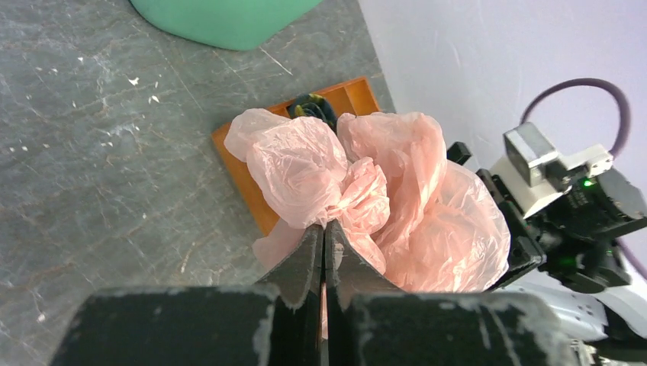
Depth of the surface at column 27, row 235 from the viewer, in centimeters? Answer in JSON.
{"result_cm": 24.8}
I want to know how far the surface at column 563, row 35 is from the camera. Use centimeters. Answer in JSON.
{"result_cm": 62.8}
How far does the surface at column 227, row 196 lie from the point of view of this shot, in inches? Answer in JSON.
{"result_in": 15.4}
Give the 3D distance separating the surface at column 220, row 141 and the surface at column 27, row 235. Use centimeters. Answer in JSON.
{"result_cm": 19.5}
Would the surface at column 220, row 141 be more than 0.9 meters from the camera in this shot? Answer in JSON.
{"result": false}
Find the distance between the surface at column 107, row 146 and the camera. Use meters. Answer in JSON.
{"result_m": 0.305}
